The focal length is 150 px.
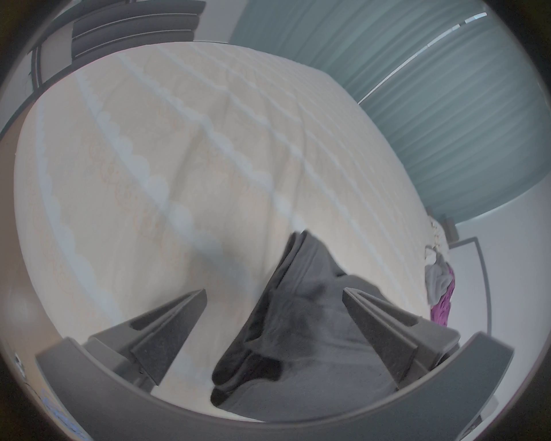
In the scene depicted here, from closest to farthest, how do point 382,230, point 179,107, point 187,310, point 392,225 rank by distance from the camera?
point 187,310, point 179,107, point 382,230, point 392,225

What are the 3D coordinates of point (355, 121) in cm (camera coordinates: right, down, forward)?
(30.8, -38.1, 46.3)

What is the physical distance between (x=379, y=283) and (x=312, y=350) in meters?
0.168

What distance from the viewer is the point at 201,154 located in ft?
0.386

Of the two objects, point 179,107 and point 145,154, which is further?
point 179,107

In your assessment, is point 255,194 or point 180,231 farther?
point 255,194

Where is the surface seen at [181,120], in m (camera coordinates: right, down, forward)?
(-0.094, -0.100, 0.116)

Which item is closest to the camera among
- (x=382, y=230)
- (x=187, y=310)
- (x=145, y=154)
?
(x=187, y=310)

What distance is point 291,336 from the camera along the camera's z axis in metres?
0.101

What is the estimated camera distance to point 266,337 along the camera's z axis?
3.69 inches

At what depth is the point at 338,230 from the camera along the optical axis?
18.2cm

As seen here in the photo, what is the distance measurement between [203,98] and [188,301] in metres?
0.213

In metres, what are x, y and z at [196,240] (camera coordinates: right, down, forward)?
(-0.056, 0.014, 0.097)

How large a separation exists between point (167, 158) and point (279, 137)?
0.135m

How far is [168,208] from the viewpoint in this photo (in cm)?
9.2

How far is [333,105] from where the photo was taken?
0.392 meters

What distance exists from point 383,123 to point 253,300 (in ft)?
5.407

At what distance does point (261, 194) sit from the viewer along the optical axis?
0.137 meters

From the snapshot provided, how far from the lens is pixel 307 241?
143mm

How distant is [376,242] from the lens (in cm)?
23.1

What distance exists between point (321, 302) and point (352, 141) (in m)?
0.385

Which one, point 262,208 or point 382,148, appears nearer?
point 262,208

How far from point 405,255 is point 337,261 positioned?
0.307 m
